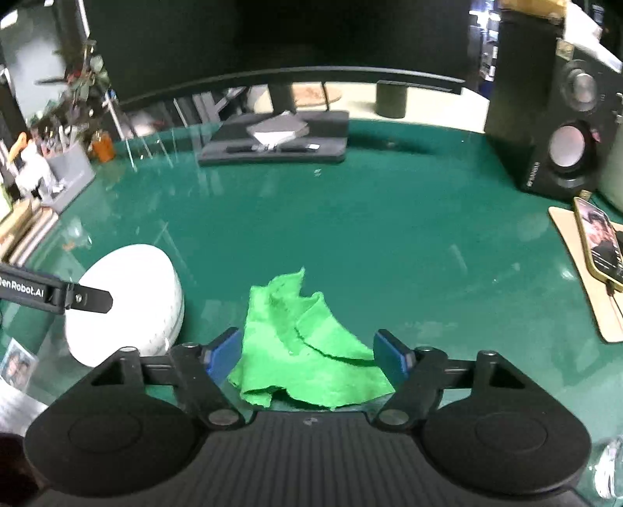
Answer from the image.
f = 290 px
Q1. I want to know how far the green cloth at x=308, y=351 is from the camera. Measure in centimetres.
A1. 20.3

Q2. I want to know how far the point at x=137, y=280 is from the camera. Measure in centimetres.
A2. 19.3

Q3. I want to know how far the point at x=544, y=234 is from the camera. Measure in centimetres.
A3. 26.2

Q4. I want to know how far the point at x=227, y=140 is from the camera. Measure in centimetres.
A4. 42.0

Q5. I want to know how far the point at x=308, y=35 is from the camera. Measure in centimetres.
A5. 26.9

